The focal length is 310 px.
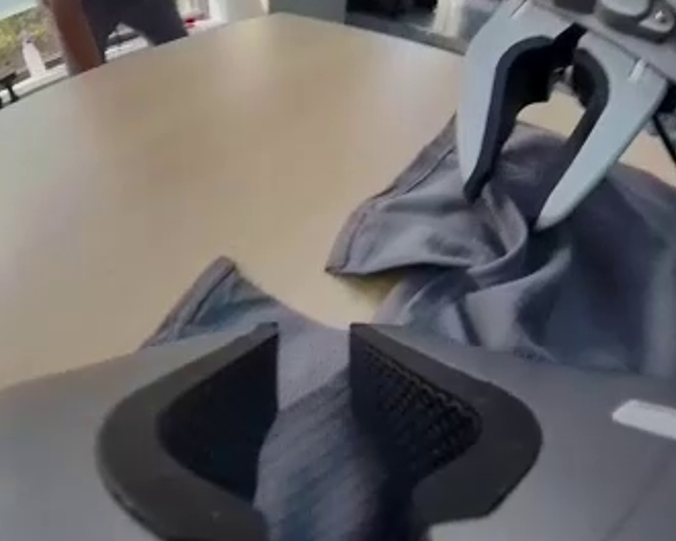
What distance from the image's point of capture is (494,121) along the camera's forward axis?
139 millimetres

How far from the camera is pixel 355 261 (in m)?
0.190

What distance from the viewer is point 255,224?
0.673 ft

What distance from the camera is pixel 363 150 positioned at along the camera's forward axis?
0.850ft

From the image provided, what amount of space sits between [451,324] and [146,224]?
0.674ft

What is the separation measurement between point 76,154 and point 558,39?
38.9cm

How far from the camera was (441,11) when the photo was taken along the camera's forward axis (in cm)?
263.2

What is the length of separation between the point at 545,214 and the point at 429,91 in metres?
0.293

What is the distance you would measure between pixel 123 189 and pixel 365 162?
0.203 m

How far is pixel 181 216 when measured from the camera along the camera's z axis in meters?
0.202

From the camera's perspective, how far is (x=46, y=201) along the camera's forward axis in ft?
0.628

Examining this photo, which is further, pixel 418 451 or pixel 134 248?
pixel 134 248

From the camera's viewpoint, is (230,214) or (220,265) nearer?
(220,265)

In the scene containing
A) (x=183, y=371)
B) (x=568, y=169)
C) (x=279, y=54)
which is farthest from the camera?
(x=279, y=54)

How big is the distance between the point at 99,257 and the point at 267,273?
0.380 ft

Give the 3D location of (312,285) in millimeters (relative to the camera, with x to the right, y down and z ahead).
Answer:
(-15, 9, 185)

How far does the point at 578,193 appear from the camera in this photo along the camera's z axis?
0.123 metres

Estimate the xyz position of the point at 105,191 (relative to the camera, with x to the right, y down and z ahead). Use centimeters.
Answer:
(-18.8, -5.3, 20.5)

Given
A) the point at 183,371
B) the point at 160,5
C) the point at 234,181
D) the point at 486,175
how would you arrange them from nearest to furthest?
the point at 183,371 → the point at 486,175 → the point at 234,181 → the point at 160,5

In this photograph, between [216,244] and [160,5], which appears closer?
[216,244]

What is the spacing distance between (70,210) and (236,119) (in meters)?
0.176

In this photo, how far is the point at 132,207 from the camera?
20.0 cm

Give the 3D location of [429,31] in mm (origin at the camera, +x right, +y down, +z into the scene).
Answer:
(838, -1947, 2053)
